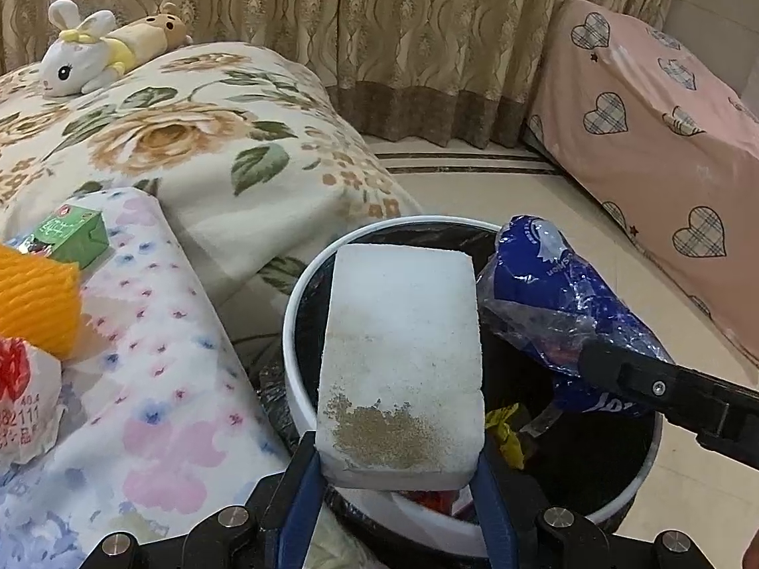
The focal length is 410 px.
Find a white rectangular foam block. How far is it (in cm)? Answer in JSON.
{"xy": [401, 402], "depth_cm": 10.9}
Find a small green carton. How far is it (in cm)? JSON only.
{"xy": [73, 235], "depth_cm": 21.0}
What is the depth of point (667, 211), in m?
1.17
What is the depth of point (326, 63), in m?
1.22
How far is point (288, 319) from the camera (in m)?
0.18
